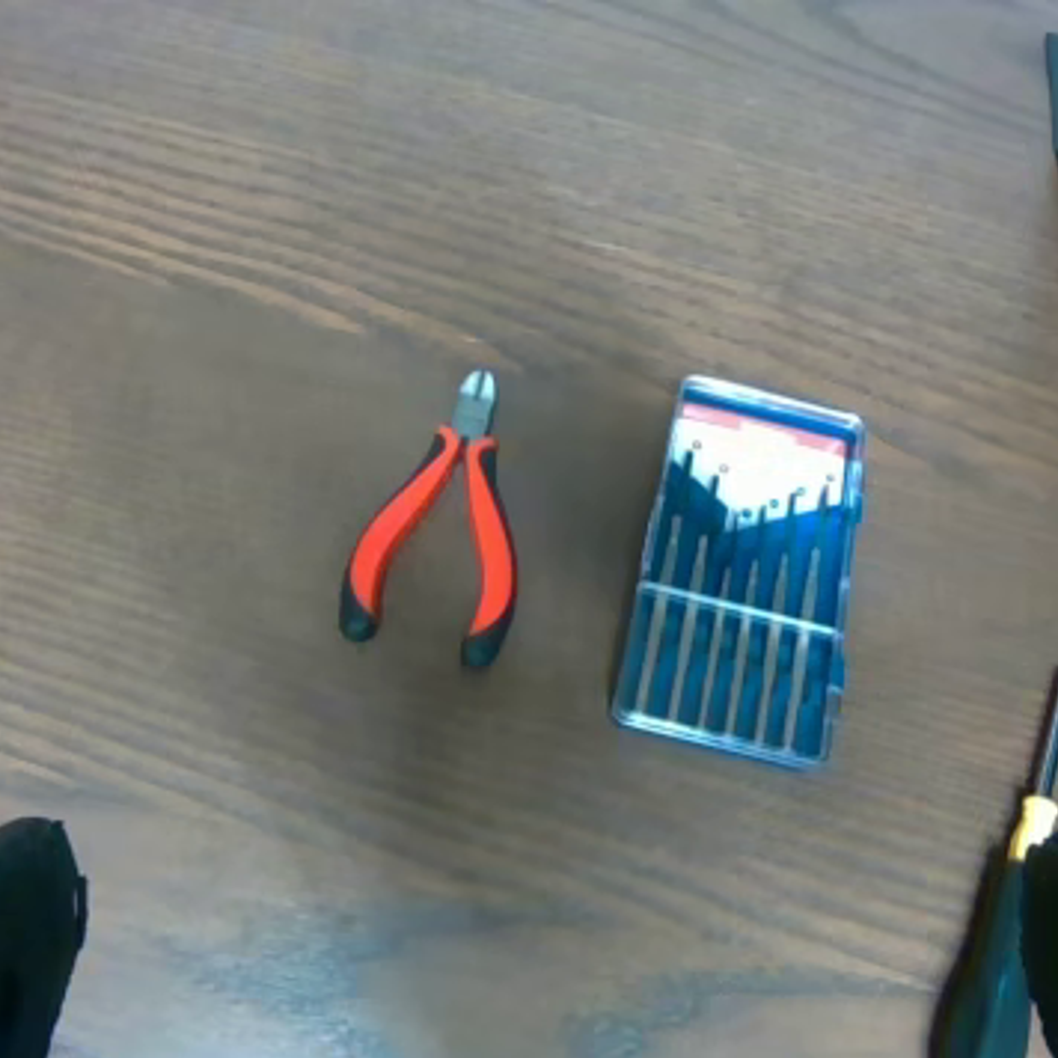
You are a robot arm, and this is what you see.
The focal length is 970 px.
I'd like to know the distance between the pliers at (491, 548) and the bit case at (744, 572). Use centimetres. Around 8.7 cm.
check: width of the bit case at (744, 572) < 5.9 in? Yes.
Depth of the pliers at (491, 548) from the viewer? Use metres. Maybe 0.327 m.
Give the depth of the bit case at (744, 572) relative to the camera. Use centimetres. Roughly 33.2 cm from the viewpoint.
